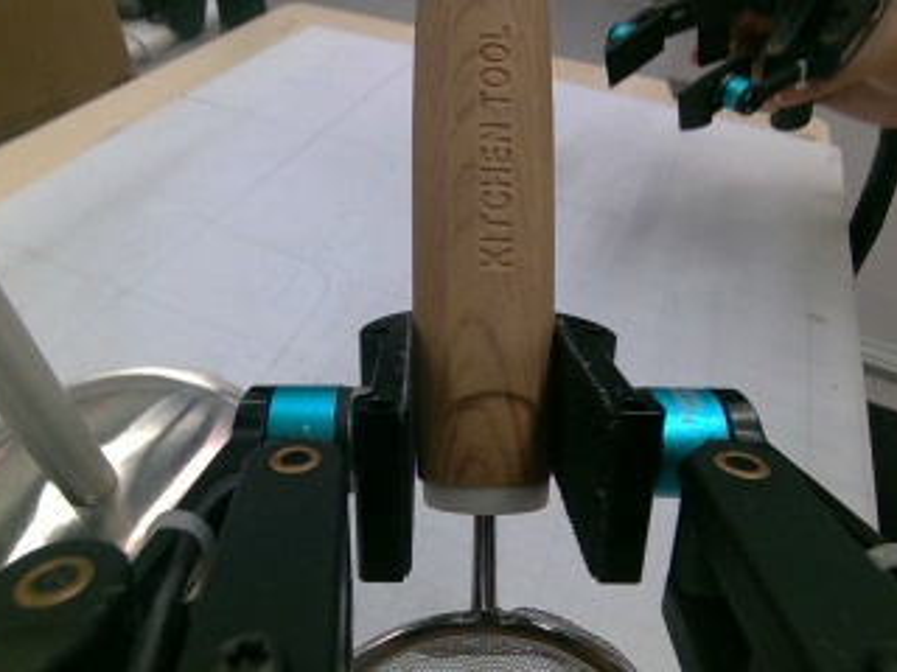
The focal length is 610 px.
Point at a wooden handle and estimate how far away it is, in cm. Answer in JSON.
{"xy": [483, 231], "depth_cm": 8.4}
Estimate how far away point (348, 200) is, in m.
0.403
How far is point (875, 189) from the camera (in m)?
0.423
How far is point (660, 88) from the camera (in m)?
0.572
